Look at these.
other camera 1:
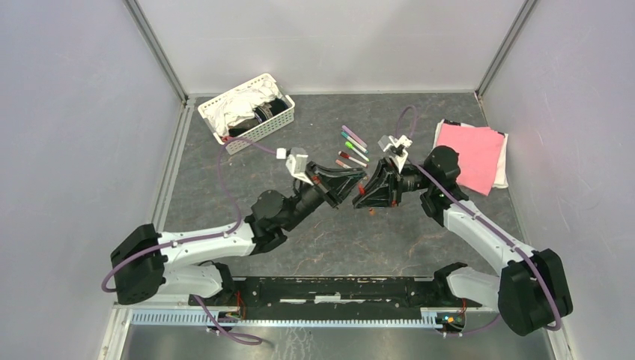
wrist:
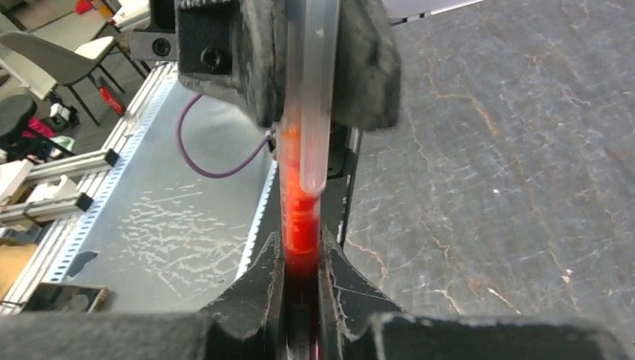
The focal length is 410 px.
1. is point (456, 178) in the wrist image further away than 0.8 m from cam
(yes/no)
No.
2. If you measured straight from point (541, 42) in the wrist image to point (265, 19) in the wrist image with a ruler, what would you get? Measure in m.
About 0.562 m.
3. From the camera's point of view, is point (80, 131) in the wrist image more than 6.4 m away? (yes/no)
No.
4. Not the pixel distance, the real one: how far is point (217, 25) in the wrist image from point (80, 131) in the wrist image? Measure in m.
About 3.439 m.
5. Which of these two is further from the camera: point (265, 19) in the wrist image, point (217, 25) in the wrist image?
Point (217, 25) in the wrist image.
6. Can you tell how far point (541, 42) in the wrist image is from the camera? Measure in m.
About 0.539 m.
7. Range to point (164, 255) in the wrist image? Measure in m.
About 0.567 m.
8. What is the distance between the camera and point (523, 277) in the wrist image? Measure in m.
About 0.363 m.
